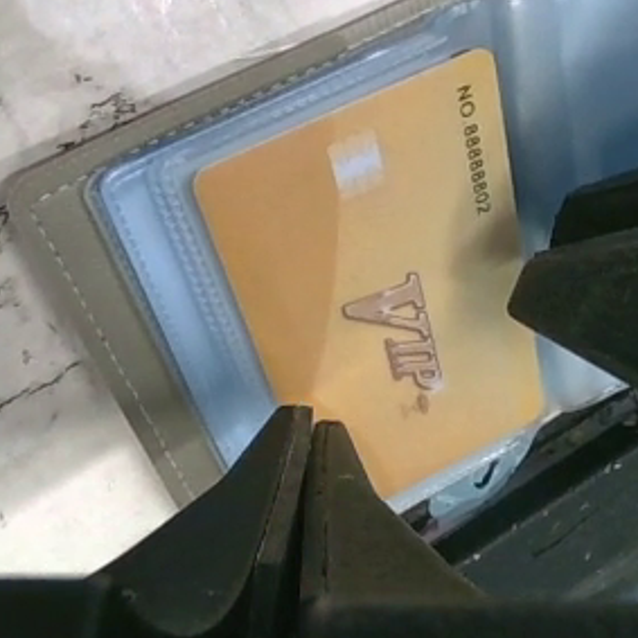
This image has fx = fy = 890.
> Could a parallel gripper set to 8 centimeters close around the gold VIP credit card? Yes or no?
Yes
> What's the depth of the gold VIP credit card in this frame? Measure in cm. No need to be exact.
Its depth is about 16 centimeters.
